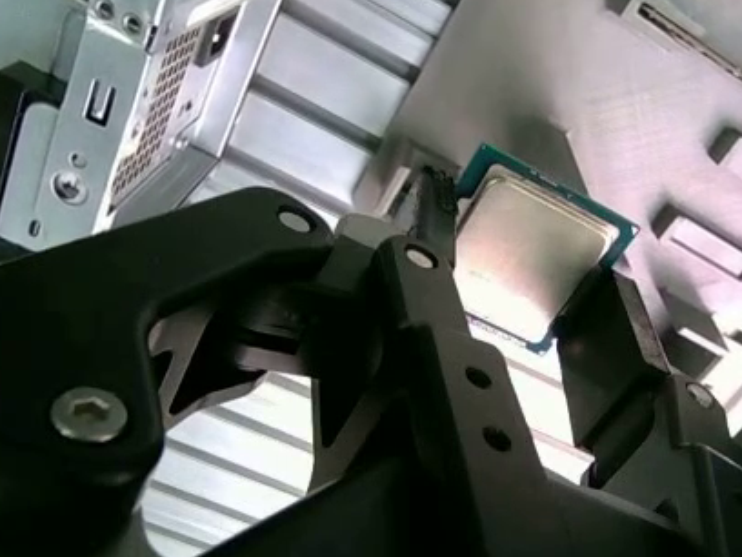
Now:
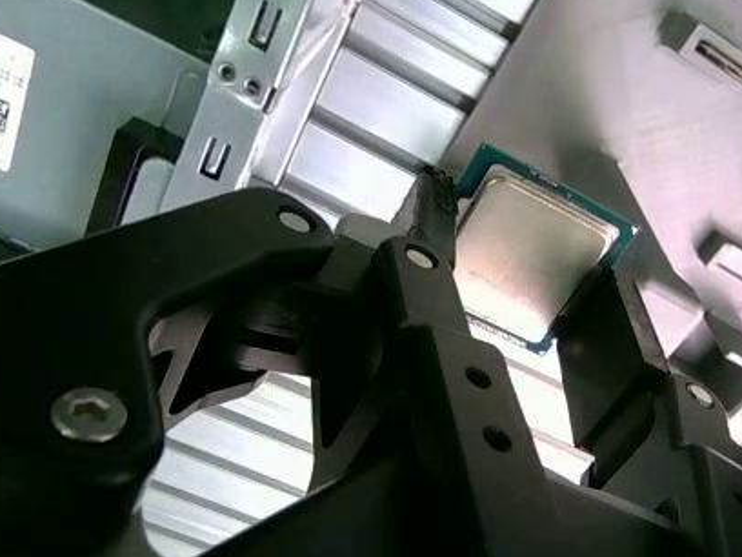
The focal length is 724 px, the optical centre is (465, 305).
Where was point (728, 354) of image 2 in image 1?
[681, 330]
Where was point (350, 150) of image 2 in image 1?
[295, 121]
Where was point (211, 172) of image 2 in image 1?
[98, 117]
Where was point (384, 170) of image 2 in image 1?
[331, 142]
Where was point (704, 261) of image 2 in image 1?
[657, 235]
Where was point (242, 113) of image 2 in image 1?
[125, 53]
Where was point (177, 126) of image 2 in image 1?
[63, 70]
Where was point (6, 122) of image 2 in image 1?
out of view
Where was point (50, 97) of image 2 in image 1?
out of view
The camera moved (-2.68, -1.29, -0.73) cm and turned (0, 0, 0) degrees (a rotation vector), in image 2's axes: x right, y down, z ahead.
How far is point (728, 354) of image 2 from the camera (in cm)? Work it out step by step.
In image 1: (681, 330)
Lens distortion: small
Without the rotation = (681, 330) rotated by (0, 0, 0) degrees = (681, 330)
Shift in x = 681 - 728 = -47 px
Pixels from centre = 681 - 465 = 216 px
Depth = (focal length * move right - pixels from centre * move ahead) / shift = (724 * (-2.68) - 216 * (-0.73)) / (-47) = (-1940.32 - (-157.68)) / (-47) = -1782.64 / (-47) = 37.9 cm
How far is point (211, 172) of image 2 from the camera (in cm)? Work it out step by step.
In image 1: (98, 117)
Lens distortion: small
Without the rotation = (98, 117) rotated by (0, 0, 0) degrees = (98, 117)
Shift in x = 98 - 211 = -113 px
Pixels from centre = 98 - 465 = -367 px
Depth = (focal length * move right - pixels from centre * move ahead) / shift = (724 * (-2.68) - (-367) * (-0.73)) / (-113) = (-1940.32 - 267.91) / (-113) = -2208.23 / (-113) = 19.5 cm
